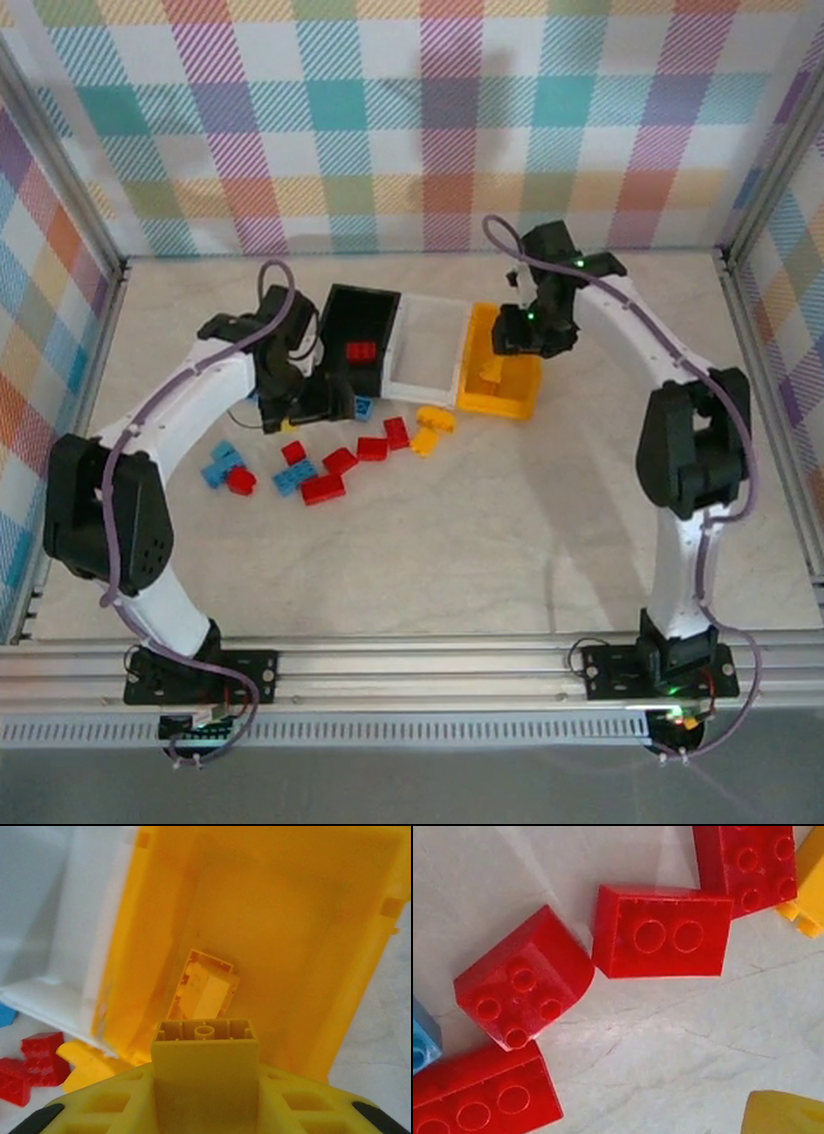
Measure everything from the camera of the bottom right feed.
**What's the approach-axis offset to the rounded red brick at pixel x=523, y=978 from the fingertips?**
3.3 inches.

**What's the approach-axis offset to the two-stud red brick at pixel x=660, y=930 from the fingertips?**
3.9 inches.

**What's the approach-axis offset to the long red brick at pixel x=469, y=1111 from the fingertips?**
2.8 inches.

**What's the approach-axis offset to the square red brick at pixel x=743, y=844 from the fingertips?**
4.4 inches.

